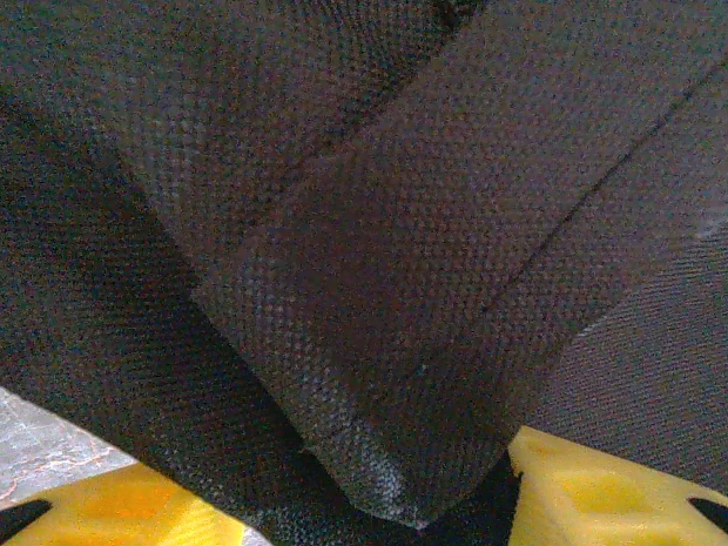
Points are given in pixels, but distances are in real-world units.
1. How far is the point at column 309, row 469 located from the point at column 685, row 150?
approximately 70 mm
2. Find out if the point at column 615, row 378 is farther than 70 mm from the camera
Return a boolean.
true
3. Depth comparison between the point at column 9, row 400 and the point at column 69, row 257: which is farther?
the point at column 9, row 400
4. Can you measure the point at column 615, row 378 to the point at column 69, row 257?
approximately 130 mm
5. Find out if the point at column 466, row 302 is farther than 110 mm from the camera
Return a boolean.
false
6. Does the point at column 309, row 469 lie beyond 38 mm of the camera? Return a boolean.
true
